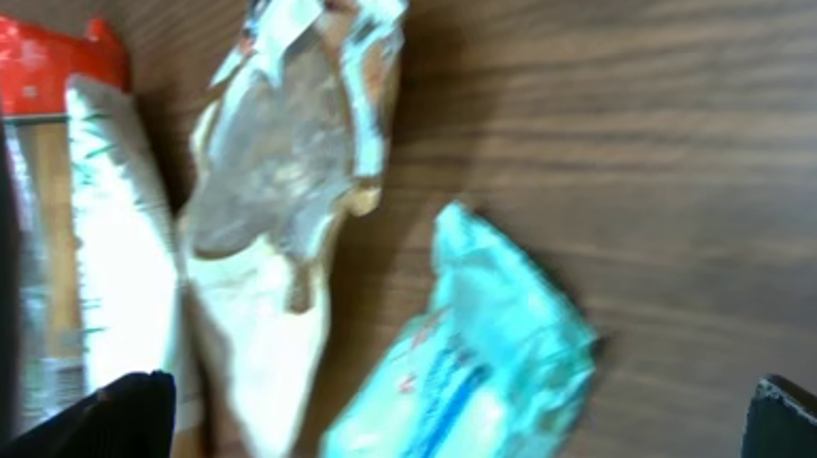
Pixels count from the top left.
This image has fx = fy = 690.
Query: How much lateral travel brings the tool tip in line with the teal packet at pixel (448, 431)? [inches]
Result: 0.1 inches to the left
Query: How far in front of the end effector tip, along its axis, is the teal packet? [inches]
Result: 3.6 inches
